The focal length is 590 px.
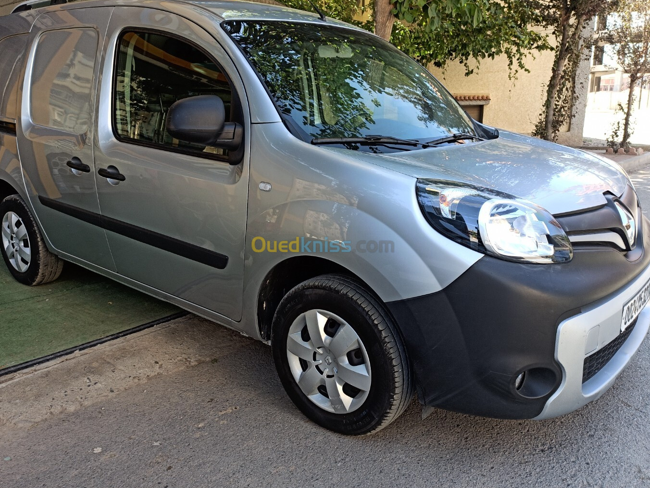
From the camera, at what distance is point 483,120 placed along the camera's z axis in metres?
16.0

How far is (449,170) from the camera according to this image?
2.42 meters

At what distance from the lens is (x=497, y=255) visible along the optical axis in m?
2.11

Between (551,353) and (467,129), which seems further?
(467,129)

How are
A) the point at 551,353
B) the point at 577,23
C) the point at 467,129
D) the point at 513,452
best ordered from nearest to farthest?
1. the point at 551,353
2. the point at 513,452
3. the point at 467,129
4. the point at 577,23

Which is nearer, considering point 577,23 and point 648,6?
point 577,23

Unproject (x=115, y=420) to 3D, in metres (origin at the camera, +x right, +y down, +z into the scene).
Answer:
(-0.98, 0.83, 2.73)

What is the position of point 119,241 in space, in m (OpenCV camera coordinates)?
(-1.16, -0.02, 3.31)

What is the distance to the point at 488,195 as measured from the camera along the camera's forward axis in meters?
2.23

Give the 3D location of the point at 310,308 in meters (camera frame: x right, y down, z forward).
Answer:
(-0.06, 0.28, 2.51)

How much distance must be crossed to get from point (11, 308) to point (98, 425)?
169cm

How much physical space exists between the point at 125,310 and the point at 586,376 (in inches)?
114

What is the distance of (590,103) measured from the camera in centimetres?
4552

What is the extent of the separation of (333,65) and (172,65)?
2.72 ft

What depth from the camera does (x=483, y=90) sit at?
52.1 ft

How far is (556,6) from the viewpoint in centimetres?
1086

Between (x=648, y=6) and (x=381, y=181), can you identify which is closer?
(x=381, y=181)

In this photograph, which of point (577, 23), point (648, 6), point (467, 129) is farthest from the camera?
point (648, 6)

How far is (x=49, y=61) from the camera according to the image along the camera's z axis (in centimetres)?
362

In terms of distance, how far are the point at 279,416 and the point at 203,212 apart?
104 cm

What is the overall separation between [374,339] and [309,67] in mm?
1427

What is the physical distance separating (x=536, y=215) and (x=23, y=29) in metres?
3.52

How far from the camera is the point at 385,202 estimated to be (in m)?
2.24
